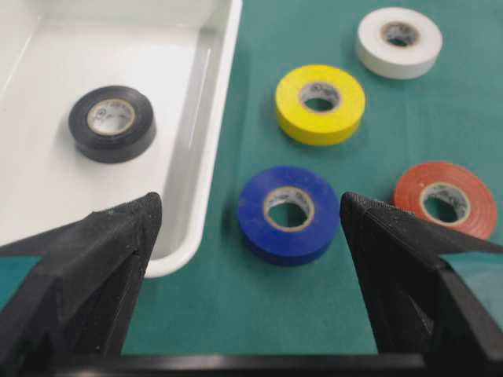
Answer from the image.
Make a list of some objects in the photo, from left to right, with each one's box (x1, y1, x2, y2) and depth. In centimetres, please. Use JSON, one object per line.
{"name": "white plastic tray", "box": [0, 0, 241, 277], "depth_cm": 46.5}
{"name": "black tape roll", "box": [69, 86, 156, 163], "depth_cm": 41.6}
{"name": "blue tape roll", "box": [238, 167, 340, 265], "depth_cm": 34.6}
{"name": "yellow tape roll", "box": [276, 65, 365, 146], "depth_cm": 43.5}
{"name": "white tape roll", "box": [357, 7, 442, 79], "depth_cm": 47.1}
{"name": "red tape roll", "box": [394, 162, 497, 240], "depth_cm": 36.3}

